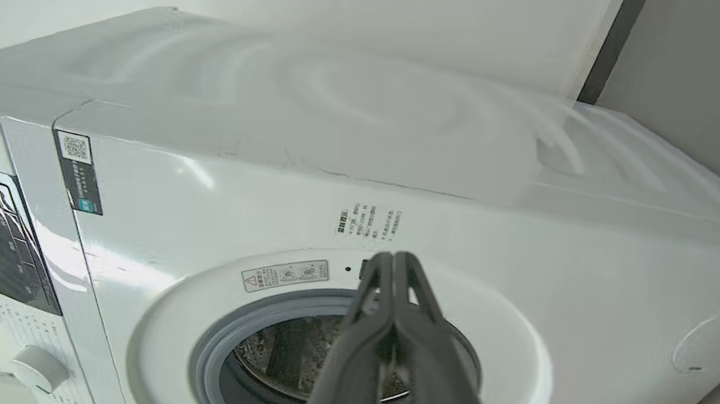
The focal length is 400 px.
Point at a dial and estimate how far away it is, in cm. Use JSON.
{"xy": [40, 368], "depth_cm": 41.0}
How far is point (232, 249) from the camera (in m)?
0.326
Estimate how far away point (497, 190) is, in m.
0.336
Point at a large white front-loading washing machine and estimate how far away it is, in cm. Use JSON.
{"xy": [358, 156], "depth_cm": 32.8}
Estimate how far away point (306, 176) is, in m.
0.292
